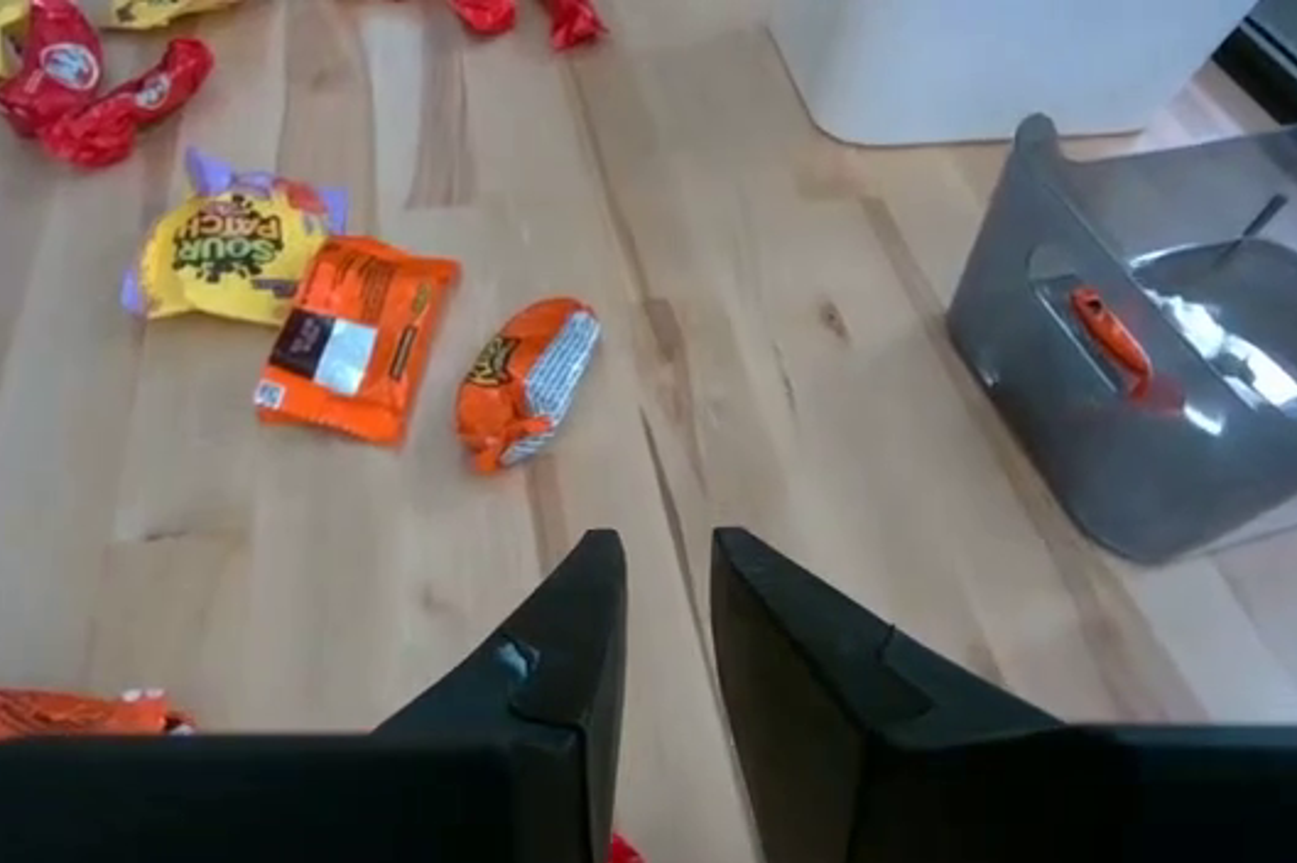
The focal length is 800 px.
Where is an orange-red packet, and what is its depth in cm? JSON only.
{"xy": [349, 356], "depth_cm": 27.4}
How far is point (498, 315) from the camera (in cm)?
30.6
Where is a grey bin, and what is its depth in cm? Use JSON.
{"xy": [1227, 241], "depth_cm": 33.3}
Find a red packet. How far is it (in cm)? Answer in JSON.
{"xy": [50, 89], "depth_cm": 34.4}
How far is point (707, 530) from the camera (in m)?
0.26
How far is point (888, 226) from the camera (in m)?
0.34
